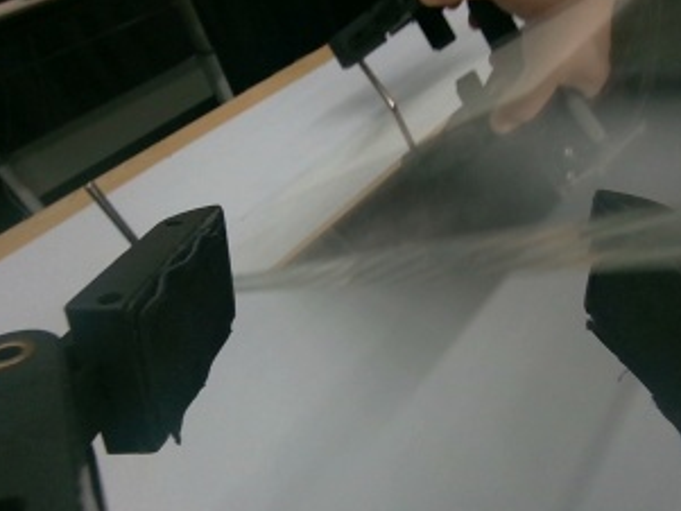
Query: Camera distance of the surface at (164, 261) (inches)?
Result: about 3.3 inches
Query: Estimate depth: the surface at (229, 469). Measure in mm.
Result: about 196 millimetres
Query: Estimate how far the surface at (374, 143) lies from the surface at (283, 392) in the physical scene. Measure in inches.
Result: about 8.4 inches
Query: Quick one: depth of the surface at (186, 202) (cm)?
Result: about 37.9 centimetres
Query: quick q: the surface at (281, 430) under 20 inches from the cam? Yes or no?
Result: yes
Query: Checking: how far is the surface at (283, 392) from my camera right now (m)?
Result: about 0.217 metres
